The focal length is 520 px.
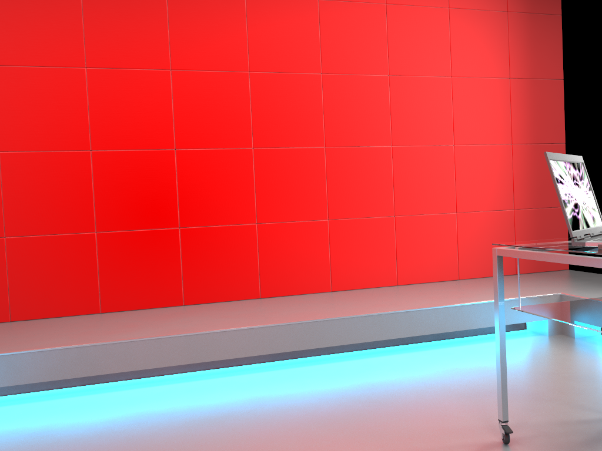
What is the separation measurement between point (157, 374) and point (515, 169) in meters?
2.96

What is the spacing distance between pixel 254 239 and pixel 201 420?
151cm

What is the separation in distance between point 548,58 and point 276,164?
7.67ft

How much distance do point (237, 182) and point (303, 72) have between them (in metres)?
0.88

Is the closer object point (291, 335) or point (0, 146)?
point (291, 335)

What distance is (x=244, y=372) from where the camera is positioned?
107 inches

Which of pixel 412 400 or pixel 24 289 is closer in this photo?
pixel 412 400

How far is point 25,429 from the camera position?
2106 mm

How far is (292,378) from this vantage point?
258 cm

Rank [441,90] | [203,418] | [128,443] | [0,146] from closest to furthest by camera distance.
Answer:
[128,443] < [203,418] < [0,146] < [441,90]

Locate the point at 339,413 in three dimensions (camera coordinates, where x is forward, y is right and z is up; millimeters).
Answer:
(2125, 157, -766)

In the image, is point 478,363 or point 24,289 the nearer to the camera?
point 478,363

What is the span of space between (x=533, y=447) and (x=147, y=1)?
313 cm

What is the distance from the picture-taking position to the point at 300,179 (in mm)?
3529

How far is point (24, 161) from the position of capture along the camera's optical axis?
3.07 metres

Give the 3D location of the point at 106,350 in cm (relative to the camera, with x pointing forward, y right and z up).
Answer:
(246, -92, -59)

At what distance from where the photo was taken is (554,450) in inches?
68.0

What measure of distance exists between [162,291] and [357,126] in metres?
1.72

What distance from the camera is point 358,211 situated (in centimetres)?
365

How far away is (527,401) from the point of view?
2149 mm

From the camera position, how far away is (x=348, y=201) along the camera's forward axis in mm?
3627

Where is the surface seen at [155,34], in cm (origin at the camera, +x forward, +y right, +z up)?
(326, -91, 119)

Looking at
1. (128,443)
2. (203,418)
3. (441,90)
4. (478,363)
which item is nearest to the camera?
(128,443)
